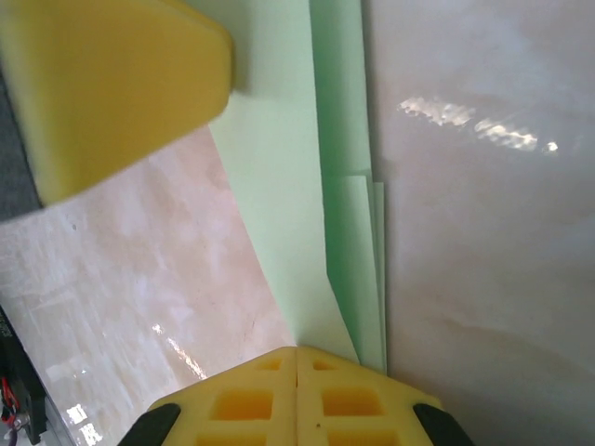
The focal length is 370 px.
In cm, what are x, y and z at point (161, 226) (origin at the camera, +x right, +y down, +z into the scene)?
(-4.7, 0.0, 12.6)

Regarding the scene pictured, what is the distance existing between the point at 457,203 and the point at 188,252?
0.278 feet

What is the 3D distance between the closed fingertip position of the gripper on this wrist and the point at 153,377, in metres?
0.088

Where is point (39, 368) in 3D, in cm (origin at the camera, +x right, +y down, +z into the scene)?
(-20.4, 11.2, 28.5)

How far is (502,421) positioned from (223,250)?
0.250ft

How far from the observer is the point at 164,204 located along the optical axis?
12.2 cm

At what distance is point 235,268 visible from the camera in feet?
0.339

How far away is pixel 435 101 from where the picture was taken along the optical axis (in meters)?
0.062

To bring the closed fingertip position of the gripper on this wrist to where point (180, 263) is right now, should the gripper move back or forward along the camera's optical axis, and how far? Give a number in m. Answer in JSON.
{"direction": "forward", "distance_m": 0.029}

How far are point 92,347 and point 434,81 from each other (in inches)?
8.22

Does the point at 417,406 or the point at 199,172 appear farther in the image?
the point at 199,172

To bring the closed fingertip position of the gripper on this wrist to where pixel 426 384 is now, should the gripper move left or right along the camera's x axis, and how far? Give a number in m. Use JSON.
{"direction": "right", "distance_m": 0.024}

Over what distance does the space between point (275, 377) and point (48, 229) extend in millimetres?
199

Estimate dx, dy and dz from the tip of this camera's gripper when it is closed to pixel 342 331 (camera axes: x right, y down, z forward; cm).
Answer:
(0.9, -1.2, -1.3)

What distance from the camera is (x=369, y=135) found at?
2.73 inches

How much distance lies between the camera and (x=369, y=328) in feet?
0.248

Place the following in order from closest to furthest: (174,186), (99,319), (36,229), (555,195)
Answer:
(555,195) → (174,186) → (99,319) → (36,229)

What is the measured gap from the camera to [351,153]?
7.0 centimetres

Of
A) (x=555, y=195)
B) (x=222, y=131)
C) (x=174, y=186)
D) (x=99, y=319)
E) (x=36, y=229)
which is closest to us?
(x=555, y=195)

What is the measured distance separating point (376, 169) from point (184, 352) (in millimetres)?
99

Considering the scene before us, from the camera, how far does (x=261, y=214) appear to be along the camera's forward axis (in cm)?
8.6

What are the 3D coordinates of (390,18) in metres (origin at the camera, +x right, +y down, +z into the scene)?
(0.016, -0.037, 0.065)

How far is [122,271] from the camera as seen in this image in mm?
153

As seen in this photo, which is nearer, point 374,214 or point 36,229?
point 374,214

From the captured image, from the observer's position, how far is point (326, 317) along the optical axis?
0.268 feet

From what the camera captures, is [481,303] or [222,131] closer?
[481,303]
